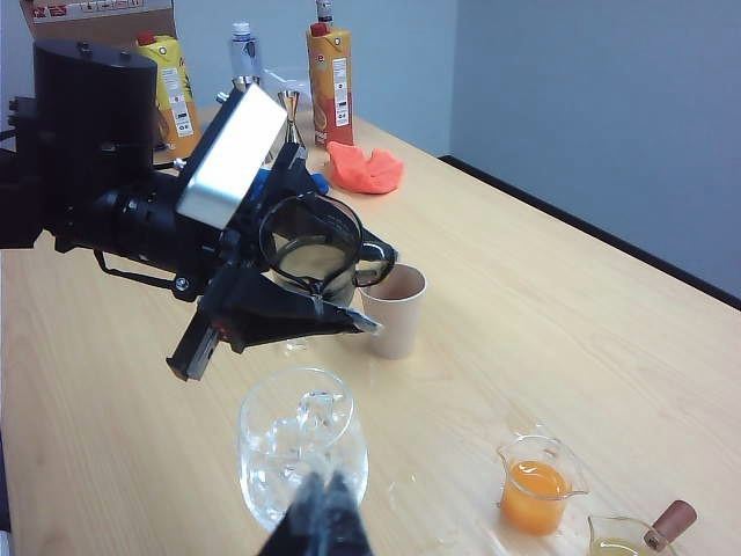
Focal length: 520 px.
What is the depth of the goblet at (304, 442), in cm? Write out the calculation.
Real span ≈ 7.2 cm
Edges: (238, 460), (360, 428)
Span in the image = √((360 - 238)² + (460 - 428)²) = 126 px
Distance = focal length · real span / span in the image = 520 · 7.2 / 126 = 29.7 cm
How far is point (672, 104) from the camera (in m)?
1.747
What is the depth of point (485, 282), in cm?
72.4
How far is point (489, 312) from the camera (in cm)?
67.2
